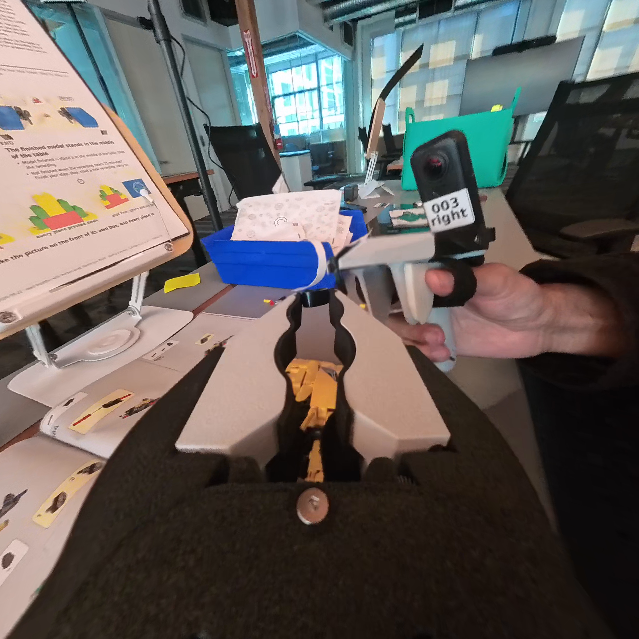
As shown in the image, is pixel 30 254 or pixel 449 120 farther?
pixel 449 120

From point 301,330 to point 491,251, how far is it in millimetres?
464

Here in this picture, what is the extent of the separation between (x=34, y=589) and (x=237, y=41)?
6826 mm

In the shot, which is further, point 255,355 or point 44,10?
point 44,10

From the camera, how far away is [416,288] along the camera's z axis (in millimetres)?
171

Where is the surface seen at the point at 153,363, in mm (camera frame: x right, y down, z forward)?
(-232, 61, 375)

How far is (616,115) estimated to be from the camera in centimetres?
80.6

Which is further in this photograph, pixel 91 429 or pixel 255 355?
pixel 91 429

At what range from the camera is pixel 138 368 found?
361 millimetres

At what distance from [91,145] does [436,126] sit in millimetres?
1184

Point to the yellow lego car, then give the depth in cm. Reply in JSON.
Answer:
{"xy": [313, 380], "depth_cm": 26.9}

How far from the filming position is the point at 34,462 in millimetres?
252

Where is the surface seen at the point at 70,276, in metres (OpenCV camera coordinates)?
(-0.286, -0.049, 0.308)

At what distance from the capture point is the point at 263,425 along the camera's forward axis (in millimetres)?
68

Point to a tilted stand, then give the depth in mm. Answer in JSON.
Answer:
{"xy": [69, 173], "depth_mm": 330}

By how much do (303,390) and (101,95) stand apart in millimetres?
4740

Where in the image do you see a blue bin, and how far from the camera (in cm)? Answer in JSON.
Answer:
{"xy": [269, 259], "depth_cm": 50.4}

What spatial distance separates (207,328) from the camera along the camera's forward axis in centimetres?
45.1

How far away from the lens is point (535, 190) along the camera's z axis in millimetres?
1010

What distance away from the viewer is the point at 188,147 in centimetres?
417.3
